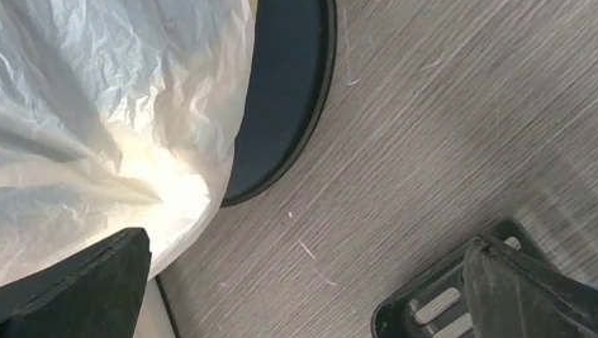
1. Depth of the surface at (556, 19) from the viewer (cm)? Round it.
25 centimetres
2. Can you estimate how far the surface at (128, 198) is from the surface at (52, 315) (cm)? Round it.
12 centimetres
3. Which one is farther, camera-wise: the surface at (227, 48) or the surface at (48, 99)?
The surface at (227, 48)
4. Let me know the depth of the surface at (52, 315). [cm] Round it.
10 centimetres
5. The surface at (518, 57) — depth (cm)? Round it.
27 centimetres
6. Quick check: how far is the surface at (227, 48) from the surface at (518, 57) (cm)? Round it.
14 centimetres
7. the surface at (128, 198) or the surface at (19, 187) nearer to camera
The surface at (19, 187)
